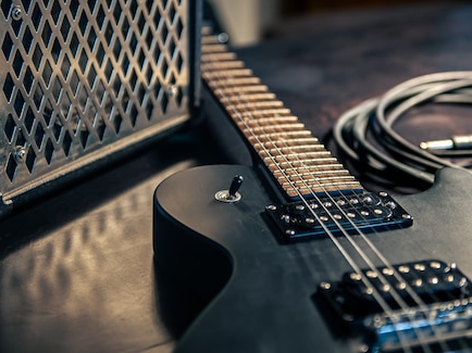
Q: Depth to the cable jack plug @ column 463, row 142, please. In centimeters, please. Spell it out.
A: One hundred nineteen centimetres
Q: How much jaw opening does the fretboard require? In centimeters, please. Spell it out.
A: Four centimetres
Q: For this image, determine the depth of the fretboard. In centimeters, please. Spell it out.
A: One hundred fifteen centimetres
